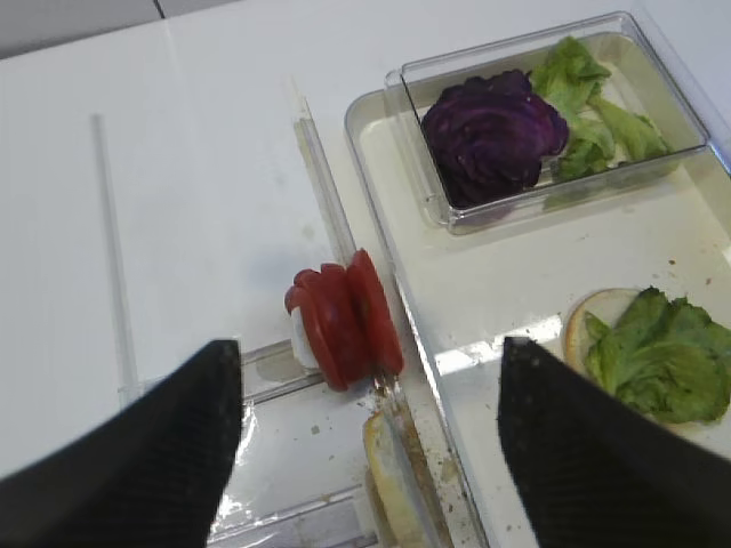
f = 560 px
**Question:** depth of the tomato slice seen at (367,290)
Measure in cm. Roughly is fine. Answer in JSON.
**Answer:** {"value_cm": 34}

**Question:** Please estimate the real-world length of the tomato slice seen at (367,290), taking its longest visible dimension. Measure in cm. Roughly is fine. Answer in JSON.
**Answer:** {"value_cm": 8}

